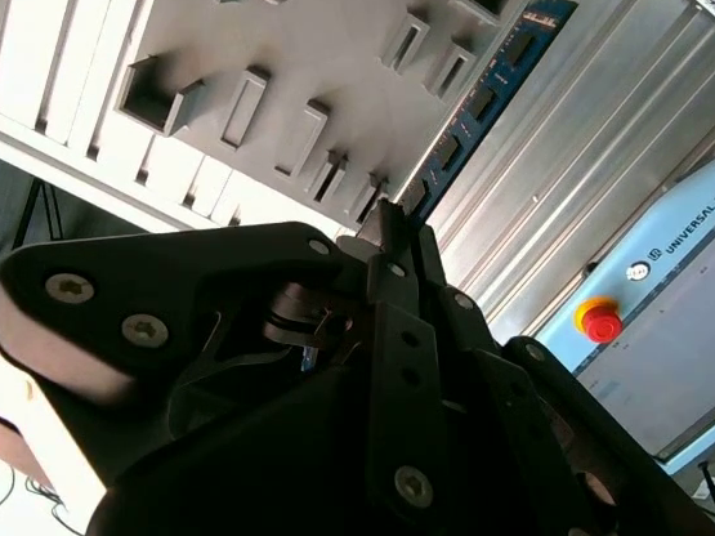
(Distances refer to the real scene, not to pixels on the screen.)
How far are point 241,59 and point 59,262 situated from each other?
12.19 inches

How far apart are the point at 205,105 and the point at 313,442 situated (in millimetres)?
344

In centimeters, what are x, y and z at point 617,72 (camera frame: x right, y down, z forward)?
(18.4, -13.8, 35.7)

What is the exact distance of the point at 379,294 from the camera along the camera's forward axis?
4.49 inches

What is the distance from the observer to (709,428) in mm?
487

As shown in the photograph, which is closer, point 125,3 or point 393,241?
point 393,241

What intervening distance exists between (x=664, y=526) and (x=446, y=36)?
32.5 cm

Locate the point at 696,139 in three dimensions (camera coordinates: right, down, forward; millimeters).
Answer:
(255, -97, 379)

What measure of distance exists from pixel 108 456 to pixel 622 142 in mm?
409

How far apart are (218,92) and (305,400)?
0.331 m

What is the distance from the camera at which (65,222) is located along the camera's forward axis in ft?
4.364

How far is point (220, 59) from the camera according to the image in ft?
1.158

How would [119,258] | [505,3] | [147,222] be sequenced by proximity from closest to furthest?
[119,258], [505,3], [147,222]

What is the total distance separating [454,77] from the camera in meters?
0.337

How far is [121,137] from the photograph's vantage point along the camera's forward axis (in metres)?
0.390

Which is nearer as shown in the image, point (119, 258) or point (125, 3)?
point (119, 258)

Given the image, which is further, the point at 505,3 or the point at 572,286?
the point at 572,286

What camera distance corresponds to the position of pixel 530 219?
0.414 metres

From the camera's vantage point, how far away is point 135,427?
0.241 ft

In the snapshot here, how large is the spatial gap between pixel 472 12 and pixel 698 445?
466mm

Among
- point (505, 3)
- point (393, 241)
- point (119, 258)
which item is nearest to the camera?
point (119, 258)

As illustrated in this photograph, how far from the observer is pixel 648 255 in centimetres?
39.0

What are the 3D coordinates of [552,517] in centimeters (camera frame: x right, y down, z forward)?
(2.7, 3.5, 7.1)
